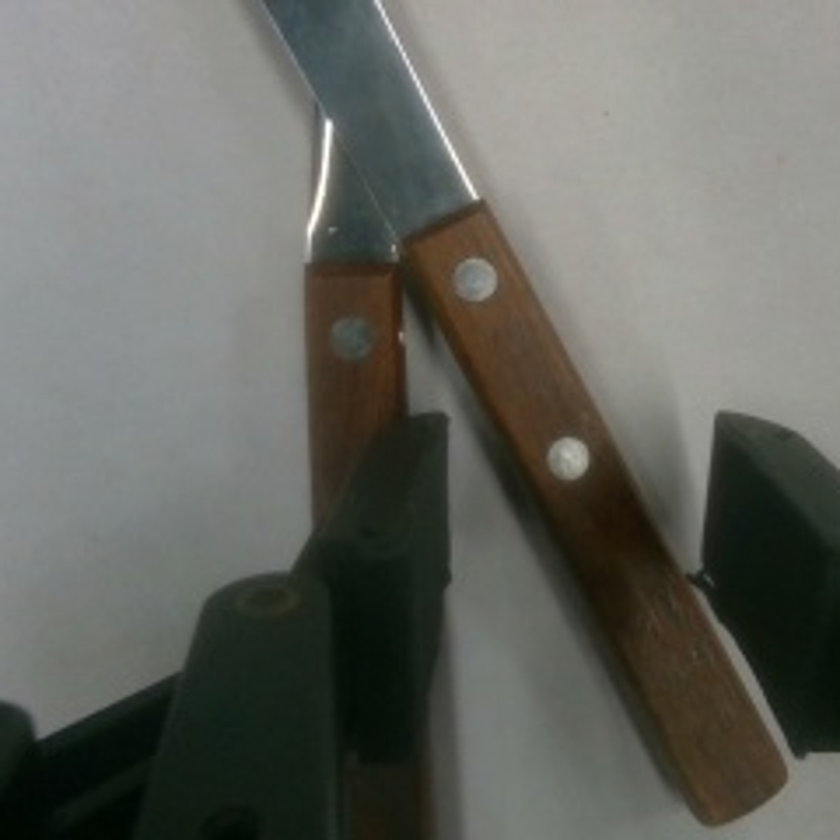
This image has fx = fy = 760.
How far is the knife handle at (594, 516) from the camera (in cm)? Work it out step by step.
Actual size ≈ 1.3 cm
Endpoints: (556, 537), (636, 494)
Size in the image = √((636 - 556)² + (537 - 494)²) = 91 px
Distance = focal length · actual size / size in the image = 760 · 1.3 / 91 = 10.9 cm
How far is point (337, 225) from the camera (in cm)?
10.8
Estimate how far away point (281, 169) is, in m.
0.11
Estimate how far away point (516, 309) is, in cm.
10.4
